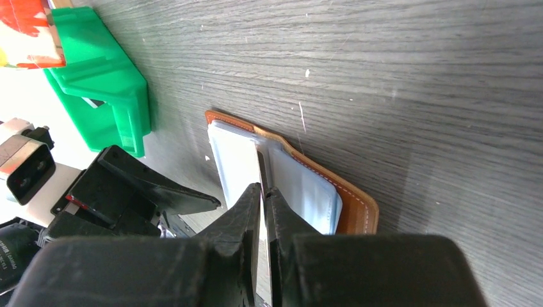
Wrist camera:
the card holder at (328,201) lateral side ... Right.
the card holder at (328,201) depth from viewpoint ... 14.6 cm.
